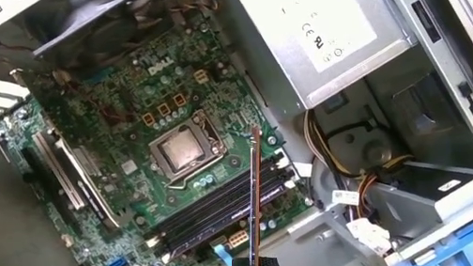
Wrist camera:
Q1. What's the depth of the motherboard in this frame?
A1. 380mm

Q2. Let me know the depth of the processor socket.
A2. 374mm

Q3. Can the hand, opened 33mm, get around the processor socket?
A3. no

